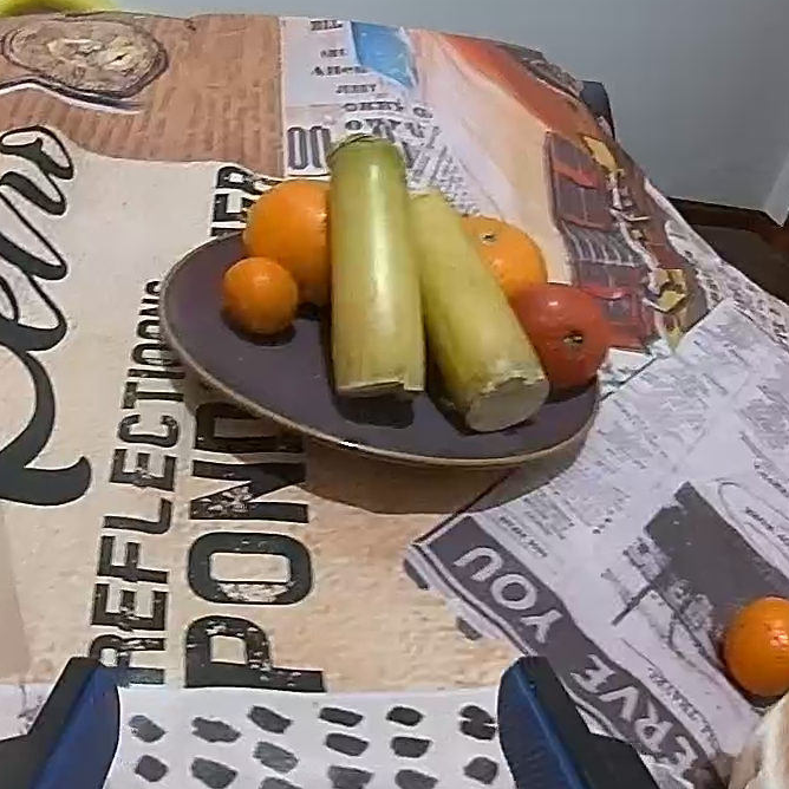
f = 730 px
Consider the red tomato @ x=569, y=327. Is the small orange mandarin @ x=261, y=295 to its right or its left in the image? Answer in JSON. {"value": "left"}
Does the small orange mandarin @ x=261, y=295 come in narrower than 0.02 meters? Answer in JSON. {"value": false}
